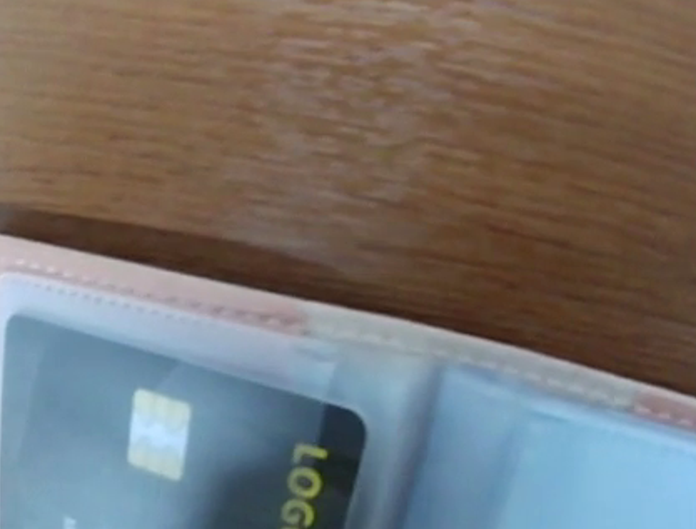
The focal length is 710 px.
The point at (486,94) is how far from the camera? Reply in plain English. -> Close to 8.4 centimeters.
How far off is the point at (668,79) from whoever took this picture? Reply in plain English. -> Roughly 7.9 centimeters from the viewpoint.
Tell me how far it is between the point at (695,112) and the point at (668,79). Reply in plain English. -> Looks like 0.5 centimeters.
